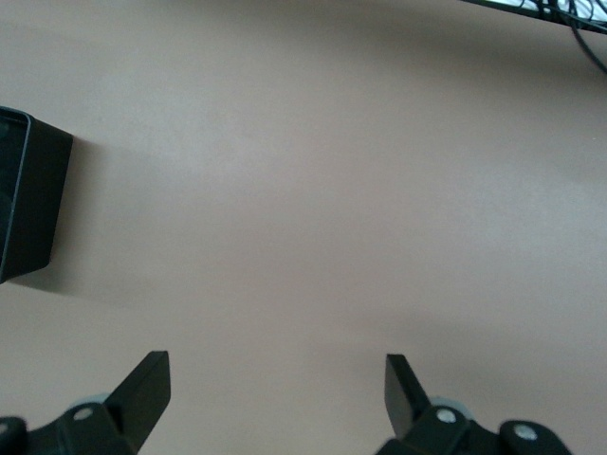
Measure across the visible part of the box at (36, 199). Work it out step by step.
Actual size ~ 22.7 cm
Edges: (36, 119), (36, 270)
Size in pixels = 270 - 119 = 151 px
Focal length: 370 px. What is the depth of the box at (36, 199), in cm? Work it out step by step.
Distance from the camera = focal length * actual size / size in pixels = 370 * 22.7 / 151 = 55.6 cm
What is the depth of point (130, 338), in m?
0.595
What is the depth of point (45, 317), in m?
0.597
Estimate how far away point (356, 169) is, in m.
0.577
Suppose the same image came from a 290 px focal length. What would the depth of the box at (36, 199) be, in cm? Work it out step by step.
Distance from the camera = focal length * actual size / size in pixels = 290 * 22.7 / 151 = 43.6 cm
